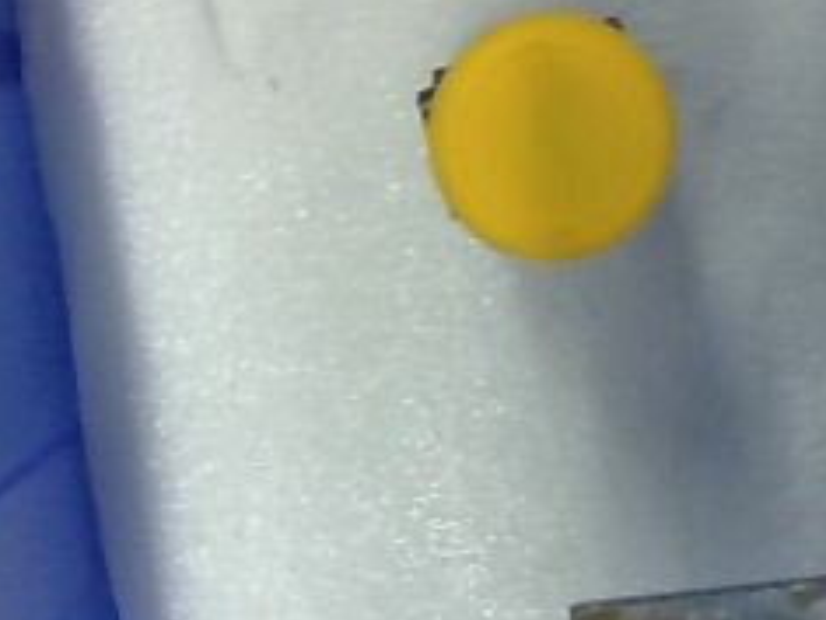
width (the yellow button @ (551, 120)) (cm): 4
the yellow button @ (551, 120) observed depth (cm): 25
